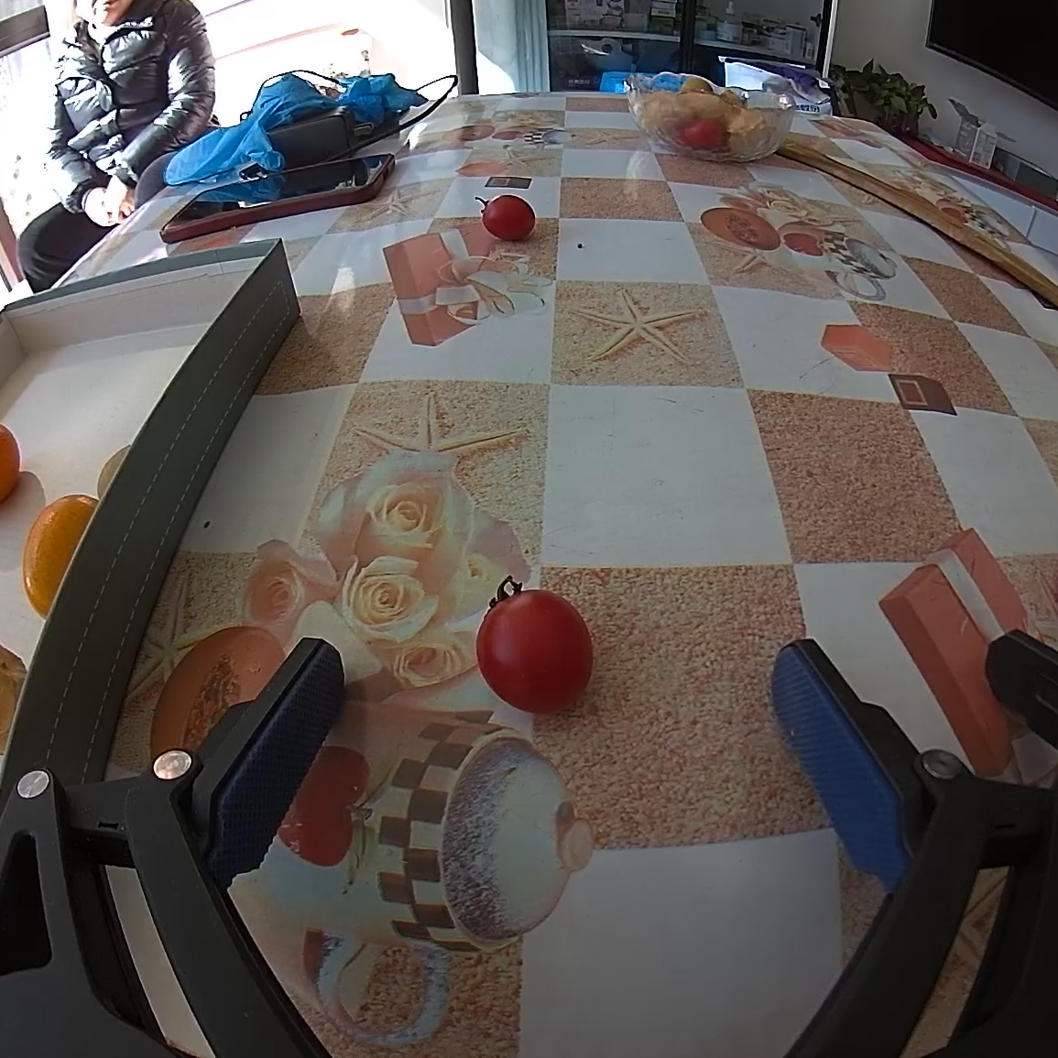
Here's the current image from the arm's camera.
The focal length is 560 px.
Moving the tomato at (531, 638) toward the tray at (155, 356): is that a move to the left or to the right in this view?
Left
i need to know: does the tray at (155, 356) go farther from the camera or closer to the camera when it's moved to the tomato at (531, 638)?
Closer
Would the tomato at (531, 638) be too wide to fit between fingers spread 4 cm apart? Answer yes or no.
No
